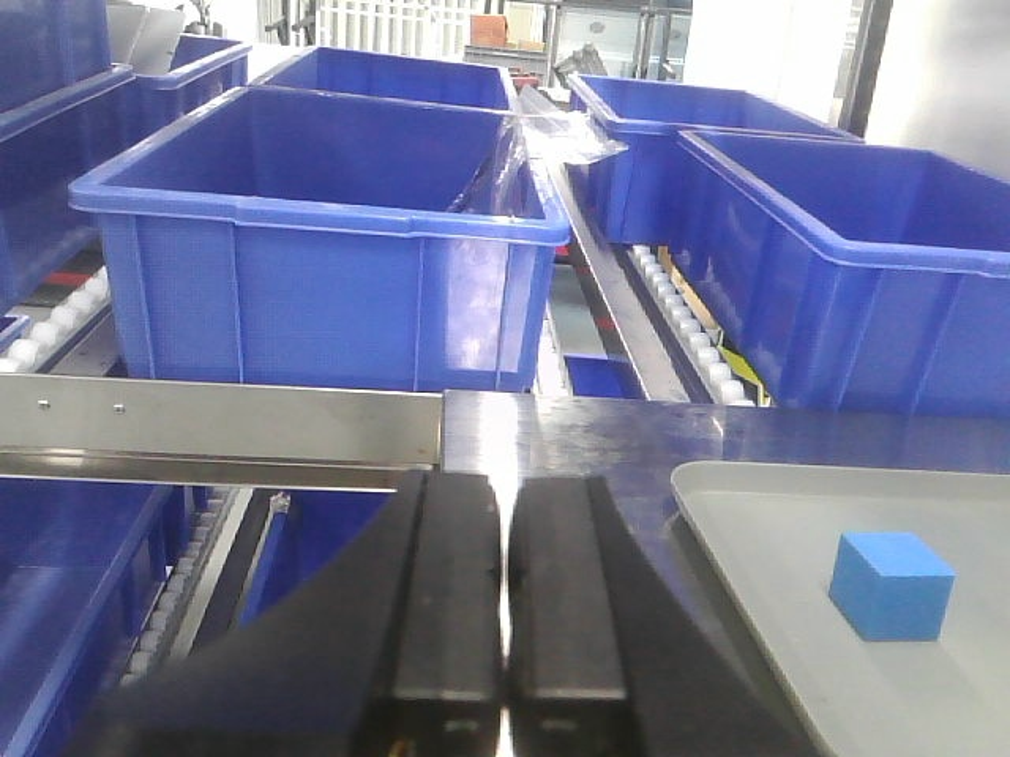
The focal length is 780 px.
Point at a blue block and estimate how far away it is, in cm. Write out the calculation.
Location: (892, 584)
Endpoints: (891, 532), (891, 639)
Span in pixels = 639 - 532 = 107 px
Actual span: about 4.7 cm
Distance from the camera = focal length * actual span / span in pixels = 780 * 4.7 / 107 = 34.3 cm
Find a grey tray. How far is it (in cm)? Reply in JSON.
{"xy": [769, 524], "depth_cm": 43.4}
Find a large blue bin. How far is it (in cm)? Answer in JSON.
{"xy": [849, 264], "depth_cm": 58.0}
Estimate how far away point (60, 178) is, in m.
0.795
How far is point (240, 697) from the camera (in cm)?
6.3
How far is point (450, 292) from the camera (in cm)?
58.4
